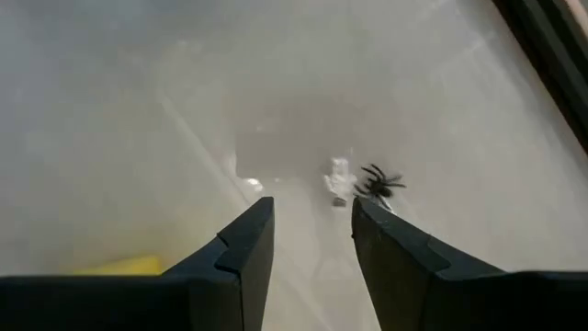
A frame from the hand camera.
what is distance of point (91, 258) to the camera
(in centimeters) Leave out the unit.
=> 21.8
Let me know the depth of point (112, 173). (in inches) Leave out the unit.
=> 8.2
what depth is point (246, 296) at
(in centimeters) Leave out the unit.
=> 6.2
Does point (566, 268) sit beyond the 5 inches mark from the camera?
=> yes
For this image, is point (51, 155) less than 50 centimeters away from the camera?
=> yes
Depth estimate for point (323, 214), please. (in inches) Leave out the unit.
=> 8.2
